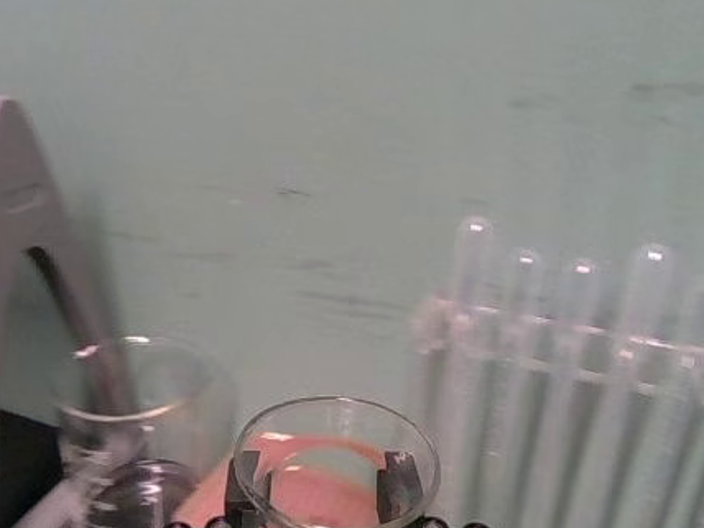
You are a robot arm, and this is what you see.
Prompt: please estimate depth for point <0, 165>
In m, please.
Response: 0.309

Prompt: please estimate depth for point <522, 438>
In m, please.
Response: 0.369

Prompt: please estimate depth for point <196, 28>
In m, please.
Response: 0.354

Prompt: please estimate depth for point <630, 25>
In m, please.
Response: 0.288

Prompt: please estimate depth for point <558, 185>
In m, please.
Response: 0.320

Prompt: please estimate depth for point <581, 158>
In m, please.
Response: 0.313

